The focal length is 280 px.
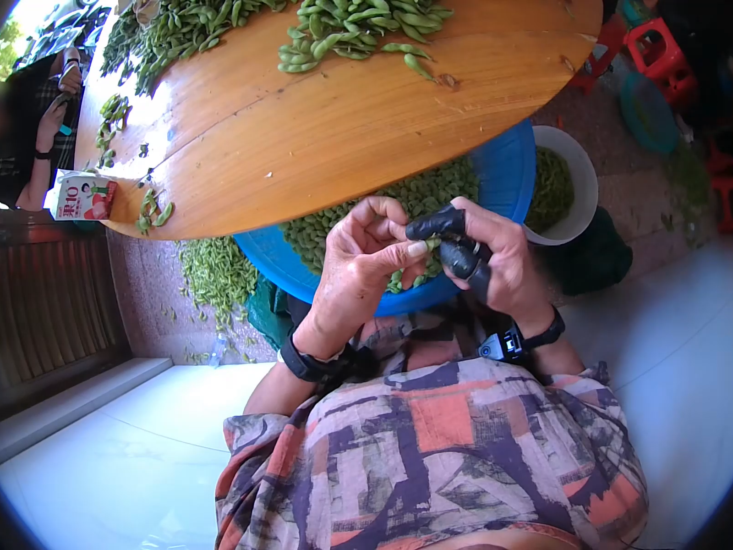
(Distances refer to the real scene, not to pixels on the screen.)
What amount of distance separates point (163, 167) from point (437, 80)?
33.0 centimetres

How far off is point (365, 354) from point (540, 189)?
726mm

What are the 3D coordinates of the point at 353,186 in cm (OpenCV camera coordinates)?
(-1.1, -7.9, 24.4)

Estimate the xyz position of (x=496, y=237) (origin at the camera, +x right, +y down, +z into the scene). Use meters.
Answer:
(0.105, -0.029, 0.208)

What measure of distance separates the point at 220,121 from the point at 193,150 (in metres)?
0.05

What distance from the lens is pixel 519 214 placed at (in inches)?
11.13

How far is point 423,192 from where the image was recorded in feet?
1.24

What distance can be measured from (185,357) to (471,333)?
140.9 centimetres

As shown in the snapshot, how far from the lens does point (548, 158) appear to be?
0.64m

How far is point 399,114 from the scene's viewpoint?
22.6 cm

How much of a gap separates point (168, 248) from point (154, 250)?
0.12 m

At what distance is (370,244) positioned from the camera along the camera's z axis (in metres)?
0.26

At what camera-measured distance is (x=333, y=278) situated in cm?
23.8

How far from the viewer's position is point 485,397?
224 mm

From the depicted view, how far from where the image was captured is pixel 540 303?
224 millimetres

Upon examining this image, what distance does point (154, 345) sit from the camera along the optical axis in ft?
3.92

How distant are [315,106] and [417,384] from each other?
28.7 cm

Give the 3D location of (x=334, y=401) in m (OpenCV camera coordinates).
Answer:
(-0.032, 0.127, 0.259)
